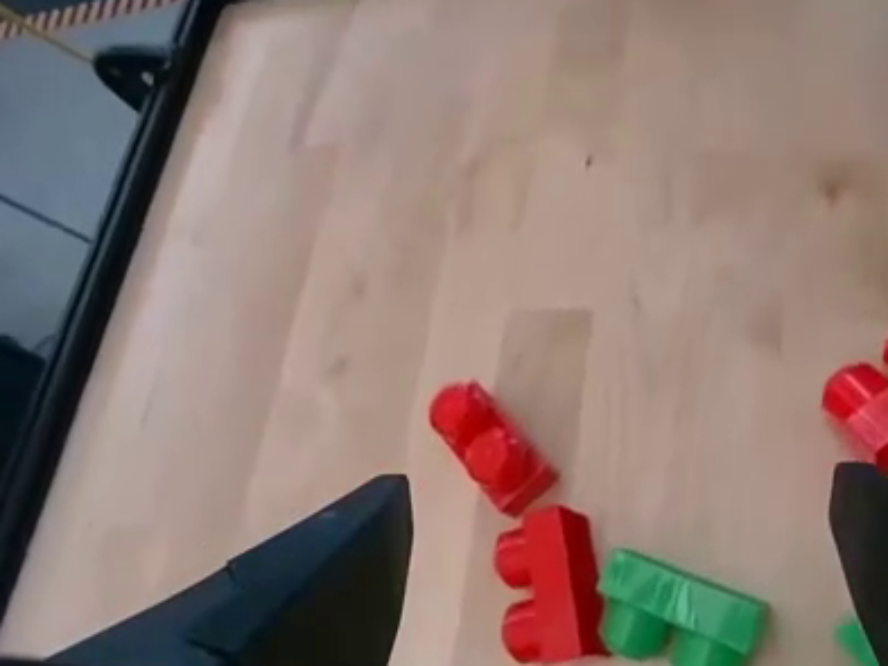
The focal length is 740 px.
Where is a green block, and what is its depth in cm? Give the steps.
Pixel: (665, 603)
Edge pixels: (602, 595), (752, 653)
Apparent size = sqrt((752 - 602)^2 + (653 - 595)^2) = 161 px
Real size ≈ 6.1 cm
Distance = focal length * real size / apparent size = 740 * 6.1 / 161 = 28.0 cm
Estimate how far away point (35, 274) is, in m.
2.025
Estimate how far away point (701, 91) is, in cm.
40.4
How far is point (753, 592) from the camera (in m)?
0.304
